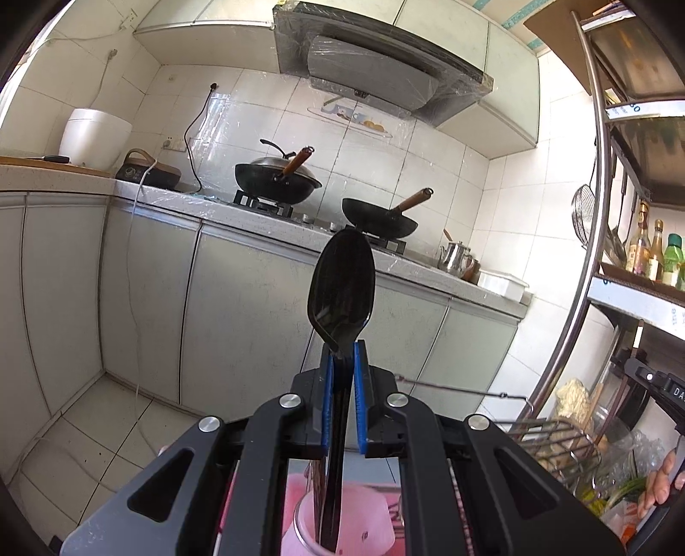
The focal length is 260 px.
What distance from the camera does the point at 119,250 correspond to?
0.60 metres

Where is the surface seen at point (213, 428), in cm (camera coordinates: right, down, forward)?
(-3.8, 4.3, 6.1)

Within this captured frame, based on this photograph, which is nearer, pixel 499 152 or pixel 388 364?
pixel 388 364

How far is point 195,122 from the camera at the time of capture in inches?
39.83

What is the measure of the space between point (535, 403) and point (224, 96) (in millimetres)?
1667

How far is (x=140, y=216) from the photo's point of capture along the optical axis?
59.7 cm

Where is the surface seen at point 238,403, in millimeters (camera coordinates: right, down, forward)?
(-353, 414, 775)

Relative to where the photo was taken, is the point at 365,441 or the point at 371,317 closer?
the point at 365,441

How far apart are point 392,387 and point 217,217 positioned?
26.92 inches

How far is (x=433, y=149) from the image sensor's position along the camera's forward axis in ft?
4.03

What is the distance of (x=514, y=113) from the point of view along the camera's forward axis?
32.58 inches

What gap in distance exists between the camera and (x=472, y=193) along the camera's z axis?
1.31 m

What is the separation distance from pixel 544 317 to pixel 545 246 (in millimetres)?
288

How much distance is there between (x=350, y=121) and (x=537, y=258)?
106.6cm

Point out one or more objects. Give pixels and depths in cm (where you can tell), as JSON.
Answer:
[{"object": "pink holder", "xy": [364, 528]}, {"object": "black spoon", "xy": [341, 287], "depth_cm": 13.0}]

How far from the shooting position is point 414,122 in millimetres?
1179

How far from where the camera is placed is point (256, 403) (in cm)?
78.2

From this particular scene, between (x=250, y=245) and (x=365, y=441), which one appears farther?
(x=250, y=245)
